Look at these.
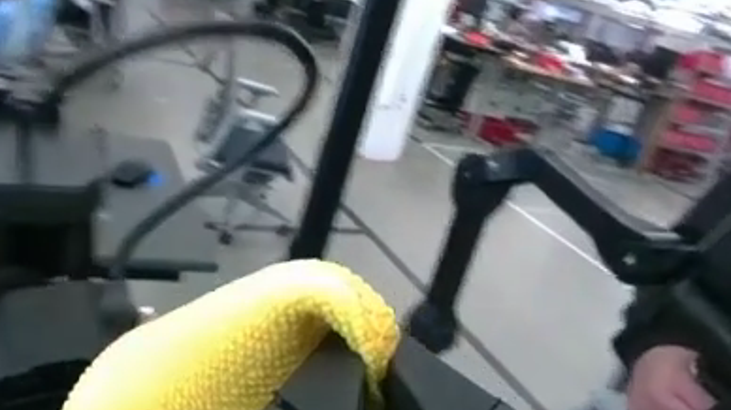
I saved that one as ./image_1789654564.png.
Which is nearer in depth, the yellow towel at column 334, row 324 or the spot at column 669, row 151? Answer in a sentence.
That's the yellow towel at column 334, row 324.
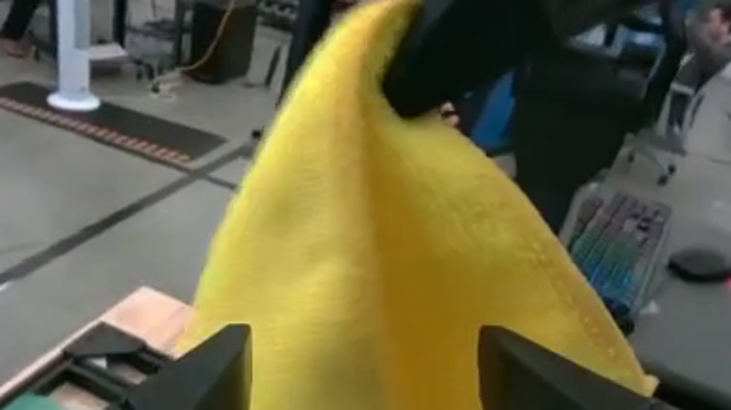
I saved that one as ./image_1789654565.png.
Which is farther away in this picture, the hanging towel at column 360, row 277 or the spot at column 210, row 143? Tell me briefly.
Probably the spot at column 210, row 143.
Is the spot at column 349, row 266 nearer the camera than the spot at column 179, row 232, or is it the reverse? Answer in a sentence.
I'd say the spot at column 349, row 266.
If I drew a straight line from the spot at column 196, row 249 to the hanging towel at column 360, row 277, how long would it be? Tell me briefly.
Roughly 2.40 m.
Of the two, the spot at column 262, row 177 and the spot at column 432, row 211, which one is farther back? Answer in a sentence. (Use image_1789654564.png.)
The spot at column 432, row 211, it's more distant.
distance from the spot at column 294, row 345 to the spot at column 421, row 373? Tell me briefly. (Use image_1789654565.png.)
Somewhere around 0.03 m.
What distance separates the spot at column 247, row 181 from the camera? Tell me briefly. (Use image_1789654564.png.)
Somewhere near 3.16 m.
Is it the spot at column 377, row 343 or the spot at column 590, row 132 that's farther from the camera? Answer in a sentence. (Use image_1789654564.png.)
The farther one is the spot at column 590, row 132.
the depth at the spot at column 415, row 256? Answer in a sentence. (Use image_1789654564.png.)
The depth is 3.52 m.
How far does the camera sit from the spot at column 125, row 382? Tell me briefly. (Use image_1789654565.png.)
Looks like 0.57 m.
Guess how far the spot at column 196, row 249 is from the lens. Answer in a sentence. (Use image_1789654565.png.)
The camera is 2.41 m from the spot at column 196, row 249.
